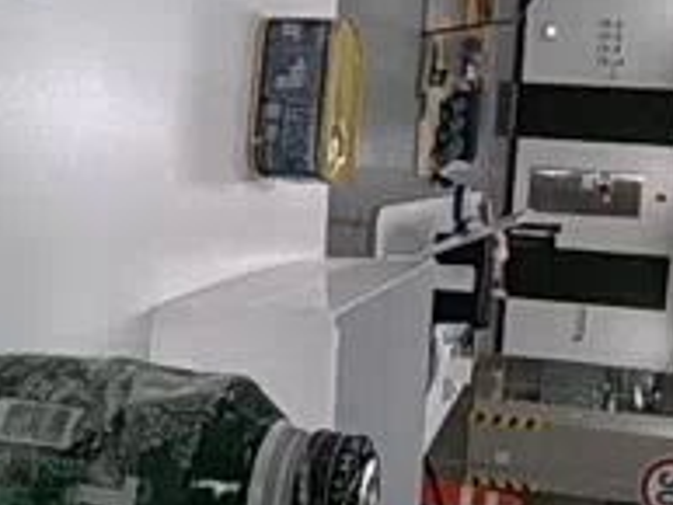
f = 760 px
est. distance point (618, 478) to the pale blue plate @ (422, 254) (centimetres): not visible
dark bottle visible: YES
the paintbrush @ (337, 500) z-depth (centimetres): not in the image
